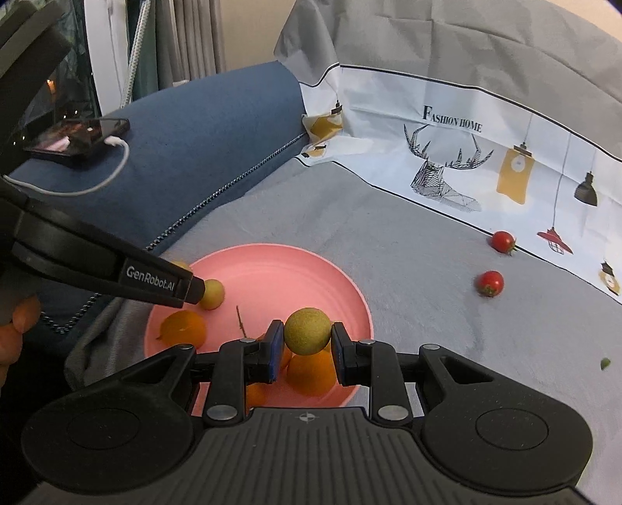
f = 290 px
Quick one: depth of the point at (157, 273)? 10.7 centimeters
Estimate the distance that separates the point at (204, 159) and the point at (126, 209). 12.1 centimeters
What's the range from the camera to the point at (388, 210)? 40.0 centimeters
